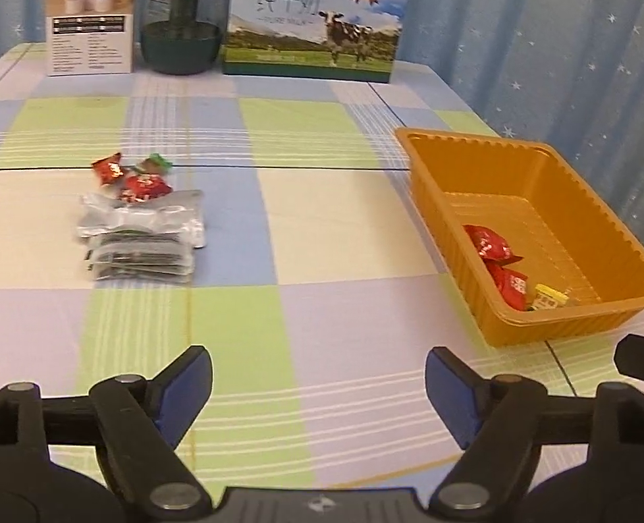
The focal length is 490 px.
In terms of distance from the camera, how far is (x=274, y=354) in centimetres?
34.3

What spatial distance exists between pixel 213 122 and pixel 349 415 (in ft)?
1.316

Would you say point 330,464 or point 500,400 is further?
point 330,464

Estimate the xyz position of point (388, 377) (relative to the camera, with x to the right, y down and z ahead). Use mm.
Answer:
(47, 83, 344)

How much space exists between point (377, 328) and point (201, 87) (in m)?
0.453

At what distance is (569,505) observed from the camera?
55mm

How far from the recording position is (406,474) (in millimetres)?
288

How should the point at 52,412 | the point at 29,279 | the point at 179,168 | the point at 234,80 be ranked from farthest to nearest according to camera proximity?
1. the point at 234,80
2. the point at 179,168
3. the point at 29,279
4. the point at 52,412

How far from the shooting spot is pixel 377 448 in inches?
11.77

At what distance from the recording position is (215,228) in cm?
43.3

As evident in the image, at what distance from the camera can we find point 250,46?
678 millimetres

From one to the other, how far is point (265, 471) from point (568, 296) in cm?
33.5

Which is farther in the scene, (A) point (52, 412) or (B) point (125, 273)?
(B) point (125, 273)

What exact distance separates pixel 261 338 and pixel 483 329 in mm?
175

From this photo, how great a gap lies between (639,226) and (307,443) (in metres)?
1.176

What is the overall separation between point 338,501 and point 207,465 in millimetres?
238

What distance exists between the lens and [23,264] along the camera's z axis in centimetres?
35.5

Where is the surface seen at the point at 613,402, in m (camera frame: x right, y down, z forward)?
(0.056, 0.028, 0.081)

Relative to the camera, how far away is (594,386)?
0.359 m

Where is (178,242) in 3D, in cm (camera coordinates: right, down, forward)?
(-11.5, -1.4, 38.3)

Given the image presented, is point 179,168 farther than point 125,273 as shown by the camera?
Yes

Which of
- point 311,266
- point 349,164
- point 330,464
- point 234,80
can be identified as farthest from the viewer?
point 234,80

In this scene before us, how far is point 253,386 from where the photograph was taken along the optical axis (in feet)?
1.048
